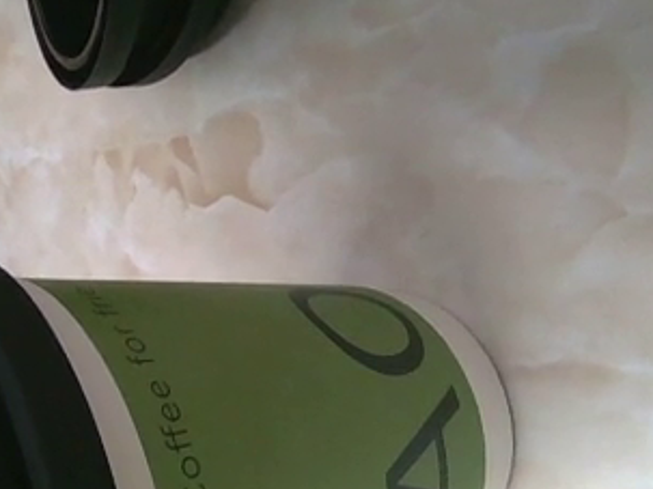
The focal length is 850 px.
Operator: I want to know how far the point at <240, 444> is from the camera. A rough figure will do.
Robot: 12 centimeters.
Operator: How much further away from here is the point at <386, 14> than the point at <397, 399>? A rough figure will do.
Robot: 5 centimeters.
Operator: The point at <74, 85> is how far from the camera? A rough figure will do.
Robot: 23 centimeters.
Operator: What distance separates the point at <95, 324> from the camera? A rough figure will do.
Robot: 11 centimeters.
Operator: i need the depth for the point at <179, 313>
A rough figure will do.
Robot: 13 centimeters.
